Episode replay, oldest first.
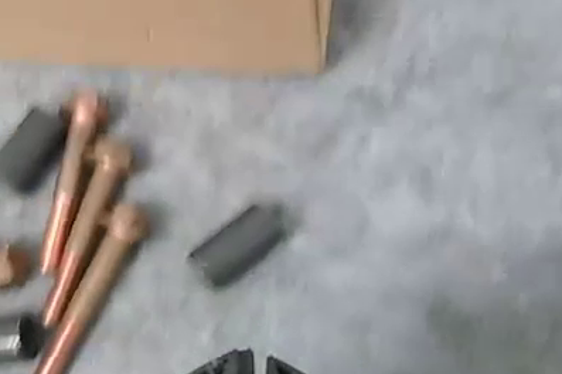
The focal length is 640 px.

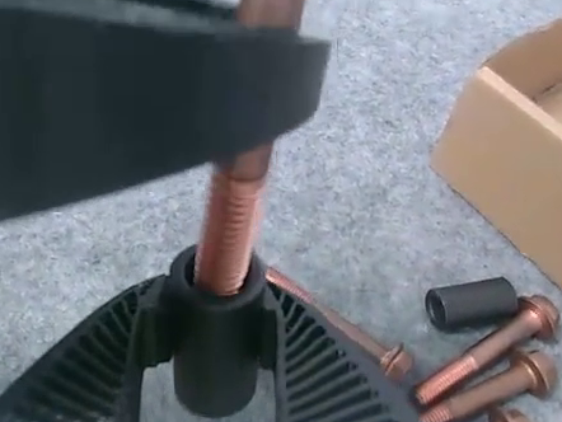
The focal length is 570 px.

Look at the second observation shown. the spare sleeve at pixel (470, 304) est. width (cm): 1.9
